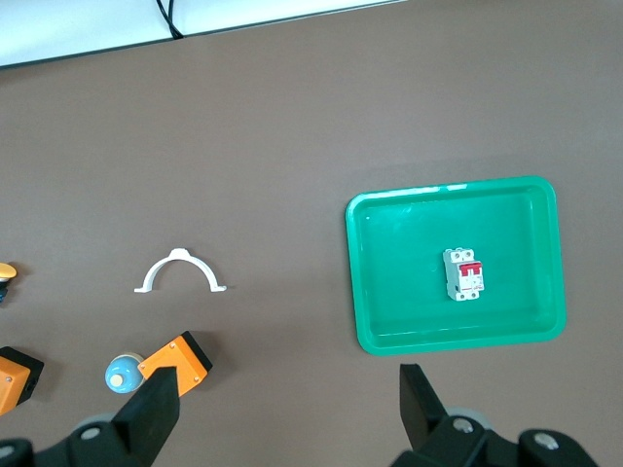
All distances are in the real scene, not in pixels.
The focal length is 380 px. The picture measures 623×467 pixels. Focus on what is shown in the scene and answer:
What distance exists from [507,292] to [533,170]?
20.5 cm

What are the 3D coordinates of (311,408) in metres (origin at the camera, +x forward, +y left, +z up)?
(0.638, 0.003, -0.295)

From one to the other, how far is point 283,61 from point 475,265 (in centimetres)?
44.7

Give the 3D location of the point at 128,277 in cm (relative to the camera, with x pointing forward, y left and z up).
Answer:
(64.3, 31.7, -7.3)

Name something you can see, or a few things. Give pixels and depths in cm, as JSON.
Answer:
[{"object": "breaker", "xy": [462, 273], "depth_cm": 55.6}, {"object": "green tray", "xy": [389, 291], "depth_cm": 62.9}]

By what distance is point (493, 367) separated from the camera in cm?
62.5

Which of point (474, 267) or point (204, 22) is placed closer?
point (474, 267)

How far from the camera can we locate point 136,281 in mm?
643

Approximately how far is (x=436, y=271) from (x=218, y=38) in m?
0.534

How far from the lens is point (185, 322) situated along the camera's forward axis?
64.2 centimetres

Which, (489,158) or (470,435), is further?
(489,158)

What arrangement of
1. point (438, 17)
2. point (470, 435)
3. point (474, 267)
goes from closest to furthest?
point (470, 435), point (474, 267), point (438, 17)

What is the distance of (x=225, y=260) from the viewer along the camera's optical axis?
637 millimetres

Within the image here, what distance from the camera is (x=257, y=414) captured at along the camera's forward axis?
25.28 inches

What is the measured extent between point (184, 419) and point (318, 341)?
0.272m

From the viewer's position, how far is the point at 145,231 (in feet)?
2.101

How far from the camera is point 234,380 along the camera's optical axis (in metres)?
0.642

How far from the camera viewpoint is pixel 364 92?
2.037 feet
